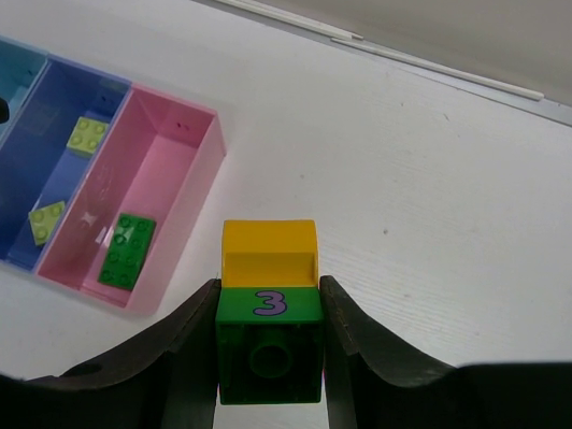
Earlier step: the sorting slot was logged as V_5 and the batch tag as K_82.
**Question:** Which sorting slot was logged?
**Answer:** V_5

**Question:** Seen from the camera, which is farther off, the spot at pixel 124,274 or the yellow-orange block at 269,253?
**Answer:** the spot at pixel 124,274

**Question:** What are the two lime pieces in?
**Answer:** The blue bin

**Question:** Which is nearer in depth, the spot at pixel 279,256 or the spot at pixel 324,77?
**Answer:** the spot at pixel 279,256

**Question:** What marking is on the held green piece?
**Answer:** A purple number 3

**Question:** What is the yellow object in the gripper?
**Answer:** Block

